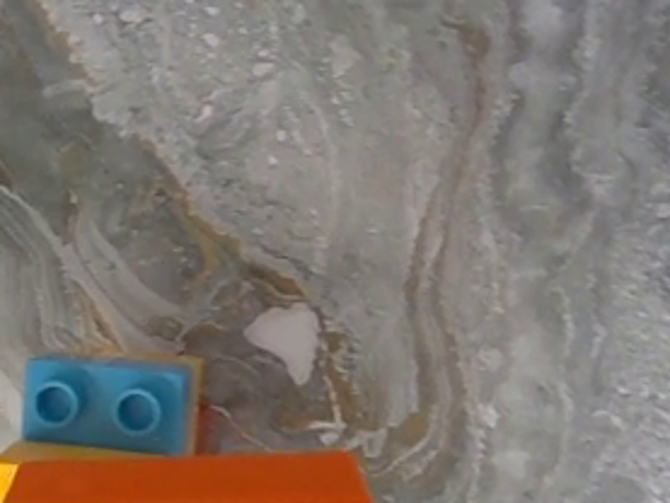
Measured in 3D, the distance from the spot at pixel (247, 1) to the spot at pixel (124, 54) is 36 mm.
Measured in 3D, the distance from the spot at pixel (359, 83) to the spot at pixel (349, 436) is 94 mm.
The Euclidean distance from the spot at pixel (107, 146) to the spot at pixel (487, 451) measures 132 mm.
